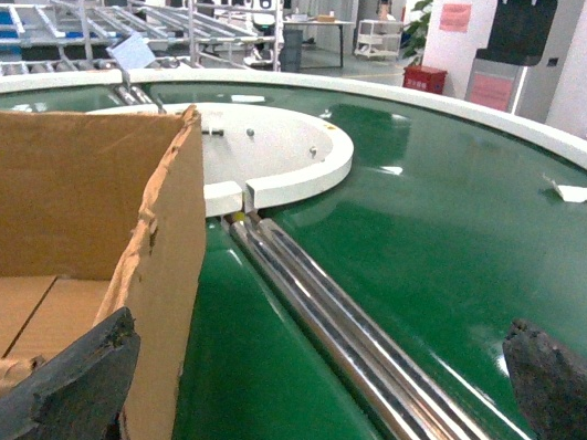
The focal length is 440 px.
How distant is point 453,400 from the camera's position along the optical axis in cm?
38.9

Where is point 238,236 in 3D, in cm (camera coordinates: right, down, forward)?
(-8.0, 2.3, 62.9)

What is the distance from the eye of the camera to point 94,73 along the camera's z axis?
147.5cm

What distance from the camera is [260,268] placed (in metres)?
0.565

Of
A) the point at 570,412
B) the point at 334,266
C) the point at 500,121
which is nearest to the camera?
the point at 570,412

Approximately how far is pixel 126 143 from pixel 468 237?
51.3 cm

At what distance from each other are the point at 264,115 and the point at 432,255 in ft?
2.166

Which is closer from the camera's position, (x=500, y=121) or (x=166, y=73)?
(x=500, y=121)

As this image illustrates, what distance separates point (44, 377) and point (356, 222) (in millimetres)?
636

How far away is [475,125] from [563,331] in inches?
34.63

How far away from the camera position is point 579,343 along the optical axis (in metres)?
0.482

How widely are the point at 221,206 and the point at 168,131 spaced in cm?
25.5

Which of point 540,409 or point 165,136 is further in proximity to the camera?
point 165,136

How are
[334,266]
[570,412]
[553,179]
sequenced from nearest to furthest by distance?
[570,412] < [334,266] < [553,179]

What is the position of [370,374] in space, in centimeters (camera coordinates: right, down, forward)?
(7.1, 14.3, 41.0)

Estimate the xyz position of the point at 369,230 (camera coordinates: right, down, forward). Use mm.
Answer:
(115, 16, 674)

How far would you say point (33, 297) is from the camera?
44.2 centimetres

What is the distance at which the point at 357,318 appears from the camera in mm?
480

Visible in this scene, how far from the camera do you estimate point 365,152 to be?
99.3cm

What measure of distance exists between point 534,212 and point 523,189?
0.108m

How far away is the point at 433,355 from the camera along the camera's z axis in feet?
1.449

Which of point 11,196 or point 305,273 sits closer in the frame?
point 11,196

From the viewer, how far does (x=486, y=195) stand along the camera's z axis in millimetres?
831
